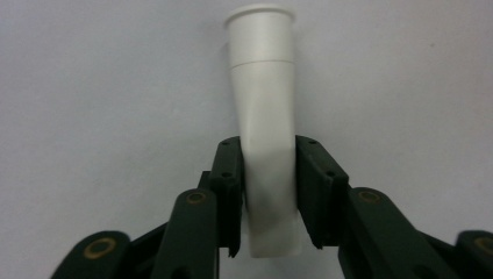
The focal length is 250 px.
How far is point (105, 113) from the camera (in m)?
0.112
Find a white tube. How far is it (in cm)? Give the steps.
Position in the image: (264, 134)
Opposite edges: (239, 131), (294, 129)
Size in pixels = √((294 − 239)² + (131 − 129)²) = 55 px
Real size ≈ 1.8 cm
Depth = focal length × real size / size in pixels = 250 × 1.8 / 55 = 8.2 cm
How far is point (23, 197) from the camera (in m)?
0.113
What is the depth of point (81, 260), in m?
0.051
